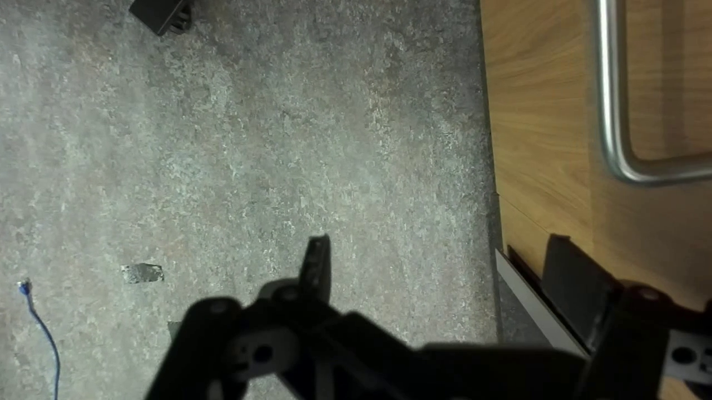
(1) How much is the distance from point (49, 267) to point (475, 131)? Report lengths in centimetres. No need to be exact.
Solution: 103 cm
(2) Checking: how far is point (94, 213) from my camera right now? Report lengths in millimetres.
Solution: 935 mm
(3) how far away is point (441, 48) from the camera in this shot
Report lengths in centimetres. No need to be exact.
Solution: 81 cm
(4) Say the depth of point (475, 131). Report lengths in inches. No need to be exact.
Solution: 33 in
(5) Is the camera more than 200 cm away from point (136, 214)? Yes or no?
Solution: no
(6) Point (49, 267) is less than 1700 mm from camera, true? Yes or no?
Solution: yes
